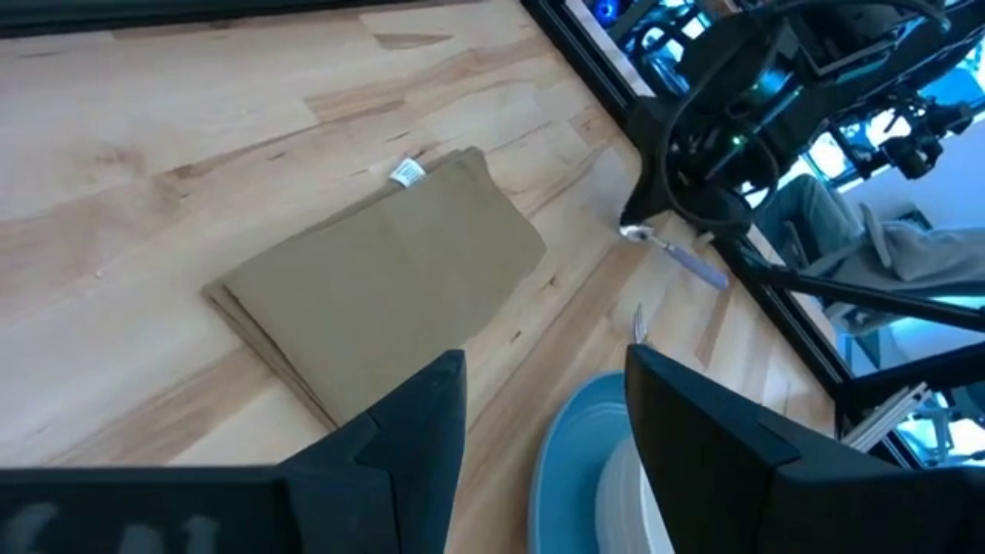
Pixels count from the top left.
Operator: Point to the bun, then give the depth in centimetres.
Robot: Not in this picture.
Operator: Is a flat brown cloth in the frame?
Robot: Yep.
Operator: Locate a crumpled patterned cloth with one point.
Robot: Not in the image.
